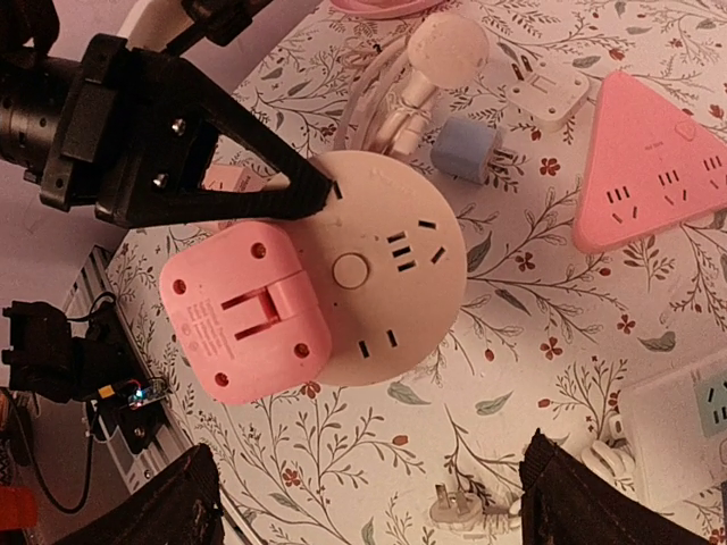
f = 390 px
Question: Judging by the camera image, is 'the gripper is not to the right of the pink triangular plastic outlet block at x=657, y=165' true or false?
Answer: True.

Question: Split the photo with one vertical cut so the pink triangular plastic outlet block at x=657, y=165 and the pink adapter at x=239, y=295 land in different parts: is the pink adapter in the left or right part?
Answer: Left.

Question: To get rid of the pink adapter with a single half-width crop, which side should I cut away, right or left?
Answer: Left.

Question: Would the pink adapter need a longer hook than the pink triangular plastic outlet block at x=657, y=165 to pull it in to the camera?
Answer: No.

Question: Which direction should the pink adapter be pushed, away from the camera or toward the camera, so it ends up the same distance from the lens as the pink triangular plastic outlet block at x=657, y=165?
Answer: Away from the camera.

